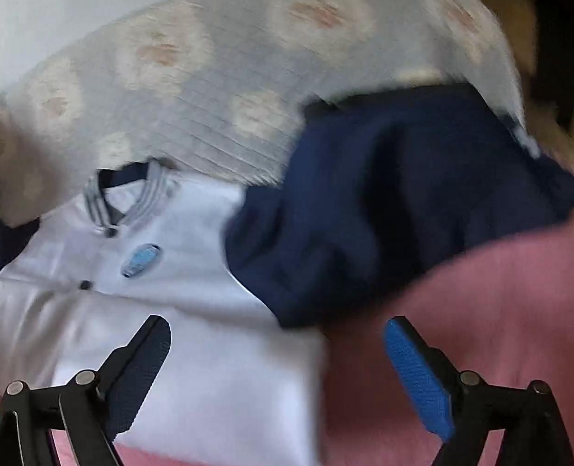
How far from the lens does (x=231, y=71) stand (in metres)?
0.42

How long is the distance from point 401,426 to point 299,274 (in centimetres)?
16.2

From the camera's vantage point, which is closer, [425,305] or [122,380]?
[122,380]

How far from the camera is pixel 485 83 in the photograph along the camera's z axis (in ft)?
1.31

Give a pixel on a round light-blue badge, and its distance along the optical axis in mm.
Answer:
[141,260], 335 mm

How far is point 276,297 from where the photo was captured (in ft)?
0.80

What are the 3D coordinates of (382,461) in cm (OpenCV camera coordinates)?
(6.9, 16.1, 14.5)

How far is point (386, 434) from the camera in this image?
0.16m

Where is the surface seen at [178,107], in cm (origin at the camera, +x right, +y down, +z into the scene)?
(-19.0, -22.5, 44.6)

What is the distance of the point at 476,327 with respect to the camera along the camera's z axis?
198mm

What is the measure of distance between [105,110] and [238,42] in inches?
11.41

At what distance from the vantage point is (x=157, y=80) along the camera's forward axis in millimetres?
425

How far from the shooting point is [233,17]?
15.03 inches

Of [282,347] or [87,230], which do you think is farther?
[87,230]

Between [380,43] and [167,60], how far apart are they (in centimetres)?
37.5

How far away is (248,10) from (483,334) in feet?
1.82

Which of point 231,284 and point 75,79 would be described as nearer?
point 231,284

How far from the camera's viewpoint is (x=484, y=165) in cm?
24.6
